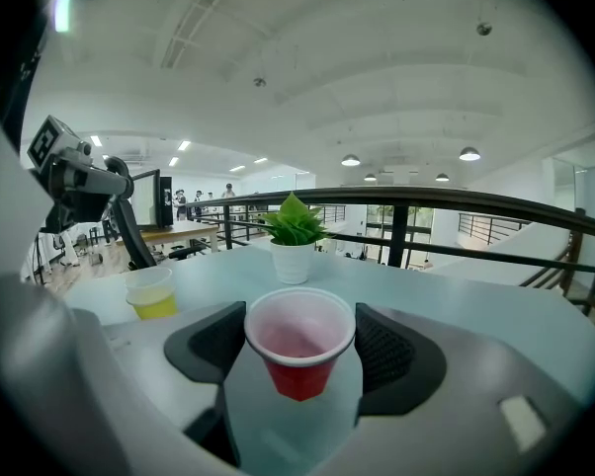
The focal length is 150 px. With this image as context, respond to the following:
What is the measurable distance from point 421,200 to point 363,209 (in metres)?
7.816

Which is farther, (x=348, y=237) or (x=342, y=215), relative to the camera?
(x=342, y=215)

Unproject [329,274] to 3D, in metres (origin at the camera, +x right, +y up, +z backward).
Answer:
(0.090, -0.102, -0.409)

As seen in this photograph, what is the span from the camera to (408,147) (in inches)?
157.77

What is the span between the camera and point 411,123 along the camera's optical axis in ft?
9.500

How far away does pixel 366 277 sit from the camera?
383 mm

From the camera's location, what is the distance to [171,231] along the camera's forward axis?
100.6cm

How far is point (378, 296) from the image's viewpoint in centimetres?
29.4

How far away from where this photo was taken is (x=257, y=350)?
0.069 m

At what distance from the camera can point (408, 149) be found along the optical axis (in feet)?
13.524

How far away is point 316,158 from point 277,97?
2.701 metres

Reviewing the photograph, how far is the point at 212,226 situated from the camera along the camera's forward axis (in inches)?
48.03

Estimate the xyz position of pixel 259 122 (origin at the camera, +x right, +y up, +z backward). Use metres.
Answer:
(-0.963, 2.859, -3.105)

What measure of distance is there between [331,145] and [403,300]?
593.4 cm

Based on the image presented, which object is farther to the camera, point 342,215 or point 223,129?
point 342,215

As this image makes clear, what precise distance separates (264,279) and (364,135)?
5522 mm

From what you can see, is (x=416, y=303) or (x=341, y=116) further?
(x=341, y=116)

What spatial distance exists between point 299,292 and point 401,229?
0.627 metres

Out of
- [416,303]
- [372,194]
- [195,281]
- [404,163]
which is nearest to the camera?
[416,303]

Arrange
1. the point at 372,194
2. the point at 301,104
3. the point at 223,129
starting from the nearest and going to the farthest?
1. the point at 372,194
2. the point at 223,129
3. the point at 301,104

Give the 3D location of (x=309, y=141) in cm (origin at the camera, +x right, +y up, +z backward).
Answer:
(40.6, 323.5, -447.6)

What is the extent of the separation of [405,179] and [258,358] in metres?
6.777

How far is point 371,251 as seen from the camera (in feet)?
25.772
